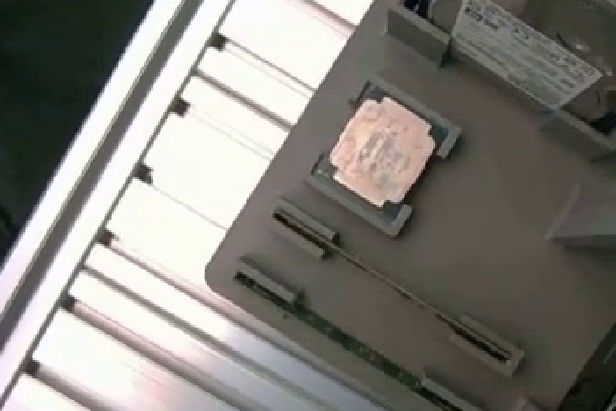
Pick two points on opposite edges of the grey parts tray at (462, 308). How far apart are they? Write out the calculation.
Physical size ≈ 16.5 cm
Edge pixels: (358, 381), (535, 115)
Size in pixels = √((535 − 358)² + (381 − 115)²) = 320 px
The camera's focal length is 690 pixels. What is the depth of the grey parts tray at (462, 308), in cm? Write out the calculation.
Distance = focal length × physical size ÷ size in pixels = 690 × 16.5 ÷ 320 = 35.6 cm
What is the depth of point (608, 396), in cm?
29.2
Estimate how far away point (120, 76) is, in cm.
36.4
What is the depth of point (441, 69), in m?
0.359
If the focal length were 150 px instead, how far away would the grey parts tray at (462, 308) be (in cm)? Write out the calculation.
Distance = focal length × physical size ÷ size in pixels = 150 × 16.5 ÷ 320 = 7.7 cm
